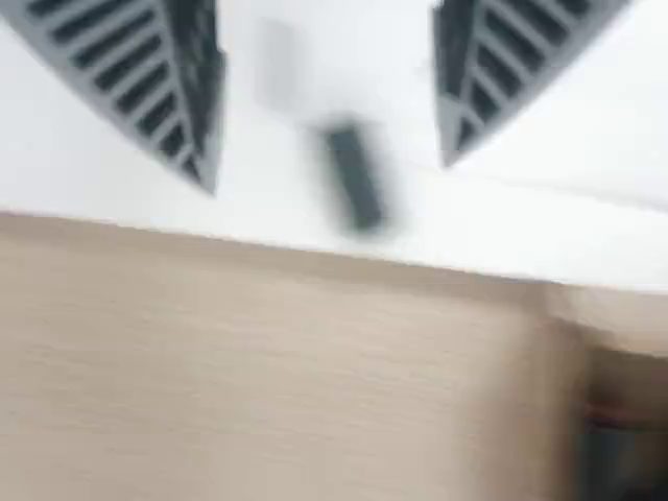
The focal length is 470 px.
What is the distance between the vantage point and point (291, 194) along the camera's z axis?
0.964 feet

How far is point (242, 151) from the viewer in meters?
0.301

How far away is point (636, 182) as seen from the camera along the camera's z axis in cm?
27.7

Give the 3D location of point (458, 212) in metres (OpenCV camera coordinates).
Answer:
(0.068, -0.023, 0.285)

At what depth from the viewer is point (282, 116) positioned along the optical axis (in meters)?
0.302

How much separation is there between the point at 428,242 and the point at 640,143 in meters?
0.138

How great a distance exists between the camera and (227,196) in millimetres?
298

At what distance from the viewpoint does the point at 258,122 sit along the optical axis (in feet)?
0.995

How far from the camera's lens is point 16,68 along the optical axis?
1.058 ft

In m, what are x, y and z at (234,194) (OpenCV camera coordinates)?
(-0.071, -0.036, 0.297)

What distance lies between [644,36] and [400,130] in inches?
6.57

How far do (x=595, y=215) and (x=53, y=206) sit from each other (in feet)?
1.110

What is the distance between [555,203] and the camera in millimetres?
279

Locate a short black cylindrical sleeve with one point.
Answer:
(354, 193)

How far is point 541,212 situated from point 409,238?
0.078m
